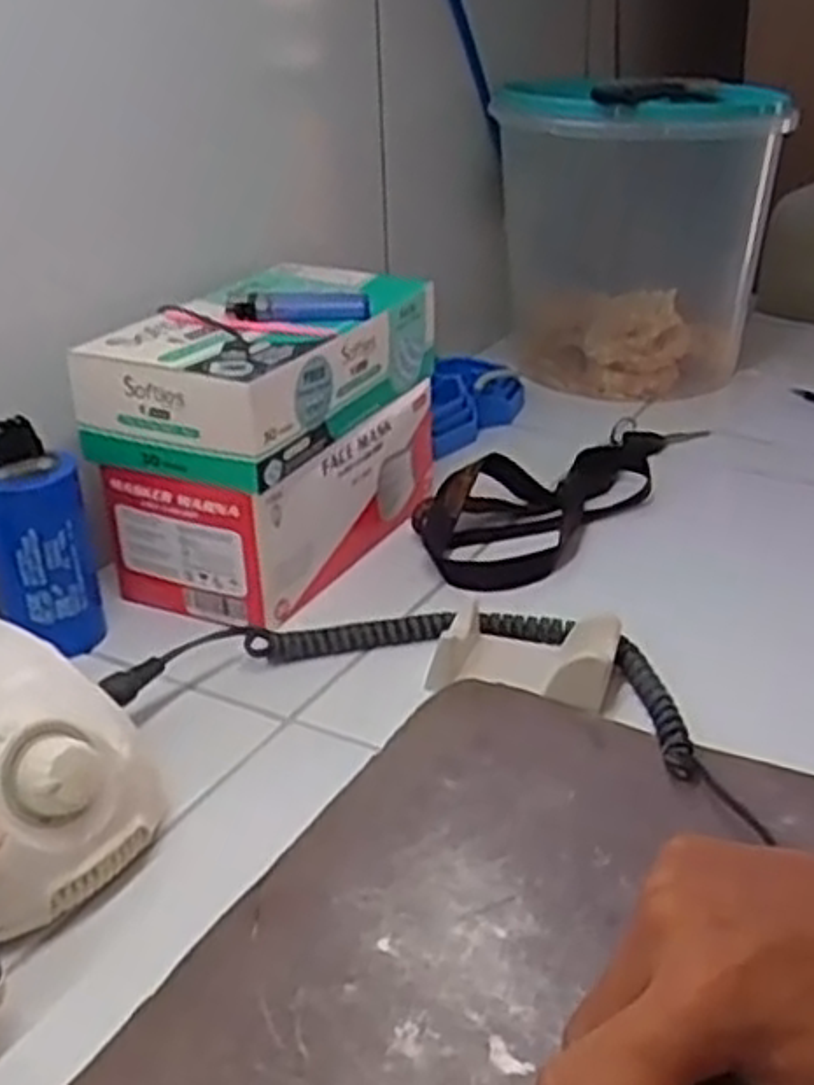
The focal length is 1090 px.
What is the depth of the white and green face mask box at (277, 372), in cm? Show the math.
Edge pixels: (82, 452), (434, 311)
Real size ≈ 22.1 cm
Apparent size = √((434 − 82)² + (452 − 311)²) = 379 px
Depth = focal length × real size / apparent size = 1090 × 22.1 / 379 = 63.6 cm
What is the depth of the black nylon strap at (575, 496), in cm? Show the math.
Edge pixels: (436, 569), (708, 433)
Real size ≈ 20.7 cm
Apparent size = √((708 − 436)² + (569 − 433)²) = 304 px
Depth = focal length × real size / apparent size = 1090 × 20.7 / 304 = 74.2 cm
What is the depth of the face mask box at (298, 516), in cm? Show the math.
Edge pixels: (114, 566), (432, 483)
Real size ≈ 20.2 cm
Apparent size = √((432 − 114)² + (566 − 483)²) = 329 px
Depth = focal length × real size / apparent size = 1090 × 20.2 / 329 = 66.9 cm
